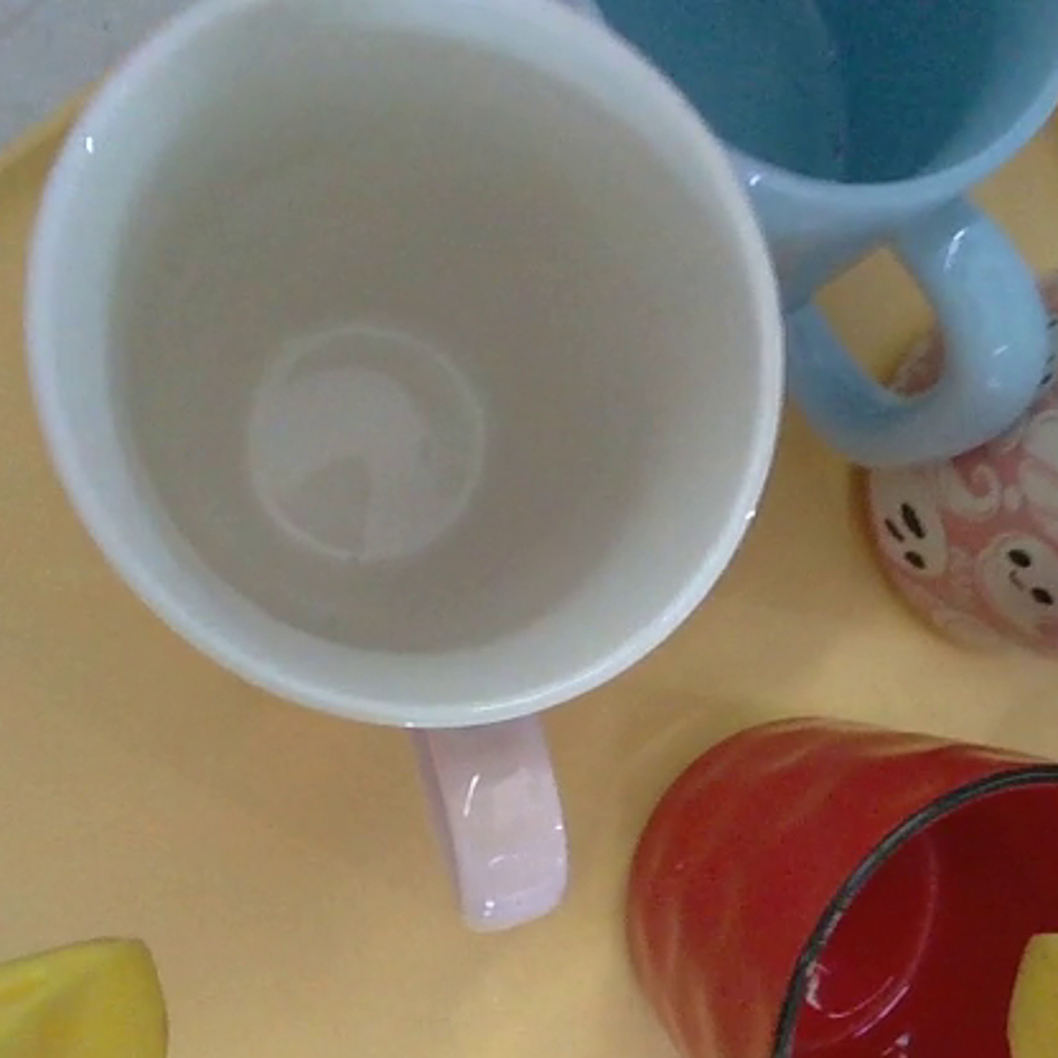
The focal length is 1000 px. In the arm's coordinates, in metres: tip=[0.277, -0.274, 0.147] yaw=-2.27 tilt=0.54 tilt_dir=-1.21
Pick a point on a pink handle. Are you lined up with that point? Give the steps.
Pink handle: at (502, 835)
Going straight down, the gripper lands at: (507, 893)
Gap right in the image ≈ -0.001 m
Gap up in the image ≈ 0.008 m
Image right, in the arm's axes = (cos(yaw), sin(yaw)) = (cos(-2.27), sin(-2.27)) = (-0.644, -0.765)
Image up, in the arm's axes = (-sin(yaw), cos(yaw)) = (0.765, -0.644)
Move = gap right · image right + gap up · image up = -0.001 · (-0.644, -0.765) + 0.008 · (0.765, -0.644) = (0.007, -0.004) m
New position = tip + move = (0.277, -0.274) + (0.007, -0.004) = (0.284, -0.278) m
Length of the move = √(0.007² + (-0.004)²) = 0.008 m
Lined up (within 0.02 m)? 0.008 < 0.02, so yes
